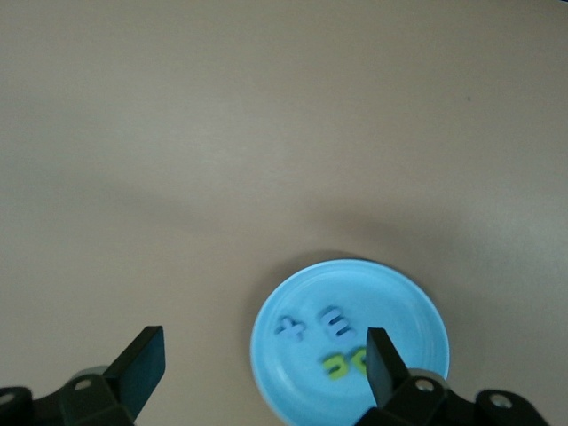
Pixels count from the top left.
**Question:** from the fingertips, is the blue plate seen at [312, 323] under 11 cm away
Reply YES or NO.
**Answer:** NO

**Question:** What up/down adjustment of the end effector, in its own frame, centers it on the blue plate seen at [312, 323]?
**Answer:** 7.1 cm down

